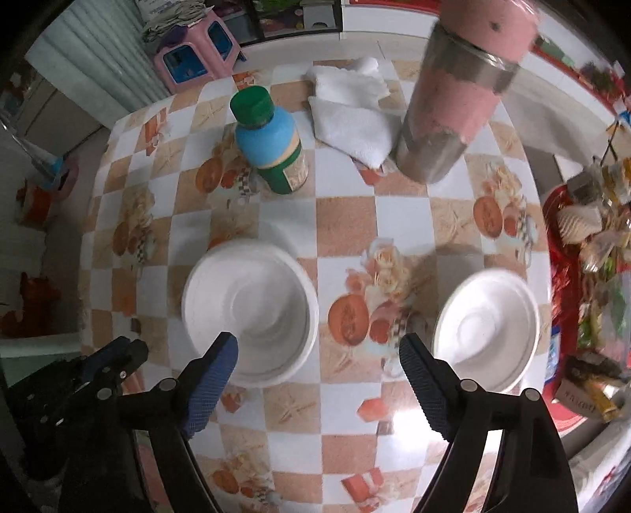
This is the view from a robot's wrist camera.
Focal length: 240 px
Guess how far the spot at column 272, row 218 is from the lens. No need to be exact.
Around 0.25 m.

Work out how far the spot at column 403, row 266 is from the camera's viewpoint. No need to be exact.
Around 0.23 m.

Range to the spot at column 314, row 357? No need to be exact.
Around 0.23 m.

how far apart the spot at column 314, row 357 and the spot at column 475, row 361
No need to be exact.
Around 0.18 m.

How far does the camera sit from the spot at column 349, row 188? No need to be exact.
Around 0.25 m.

